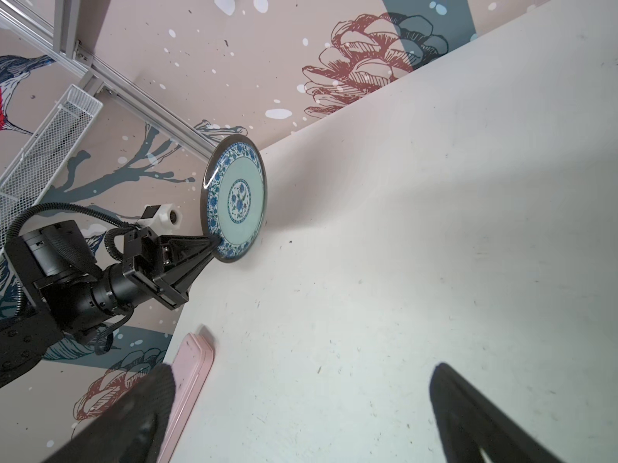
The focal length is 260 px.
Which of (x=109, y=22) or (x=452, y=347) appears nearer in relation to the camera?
(x=452, y=347)

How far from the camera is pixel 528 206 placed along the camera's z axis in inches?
9.14

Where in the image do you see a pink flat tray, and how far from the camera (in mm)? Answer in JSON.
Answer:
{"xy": [190, 385], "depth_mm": 419}

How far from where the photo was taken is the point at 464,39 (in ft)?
1.186

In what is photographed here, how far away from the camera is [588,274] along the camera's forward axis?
190 mm

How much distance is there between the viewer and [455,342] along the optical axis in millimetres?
228

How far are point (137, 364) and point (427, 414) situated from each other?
2.086 feet

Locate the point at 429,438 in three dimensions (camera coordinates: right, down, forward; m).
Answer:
(0.097, 0.156, 0.214)

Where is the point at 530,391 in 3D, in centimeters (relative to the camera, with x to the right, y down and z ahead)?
(15.4, 10.4, 18.7)

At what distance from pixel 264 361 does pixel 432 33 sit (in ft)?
1.620

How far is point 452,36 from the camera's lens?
0.364 m

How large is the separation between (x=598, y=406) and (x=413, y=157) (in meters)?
0.258

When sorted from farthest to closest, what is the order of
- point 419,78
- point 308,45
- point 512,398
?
point 308,45
point 419,78
point 512,398

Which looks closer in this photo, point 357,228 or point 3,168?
point 357,228

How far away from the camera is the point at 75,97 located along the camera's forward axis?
0.473m

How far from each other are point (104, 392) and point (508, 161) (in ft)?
2.604

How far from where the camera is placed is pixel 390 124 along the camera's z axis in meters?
0.386

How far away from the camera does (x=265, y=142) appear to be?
2.185ft
